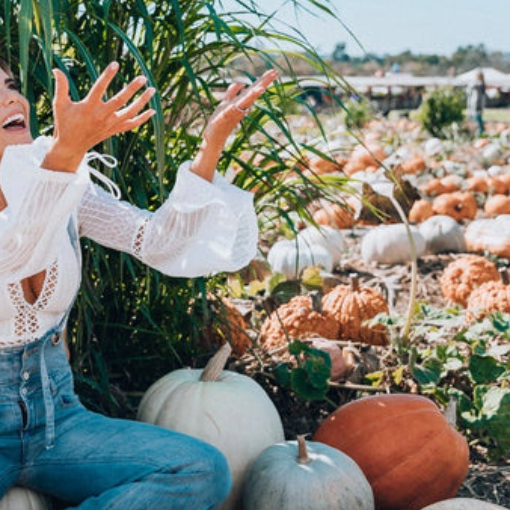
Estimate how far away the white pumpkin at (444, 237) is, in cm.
533.2
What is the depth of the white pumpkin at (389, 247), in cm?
509.0
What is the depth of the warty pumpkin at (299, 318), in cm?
321.1
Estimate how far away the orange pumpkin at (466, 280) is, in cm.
414.8
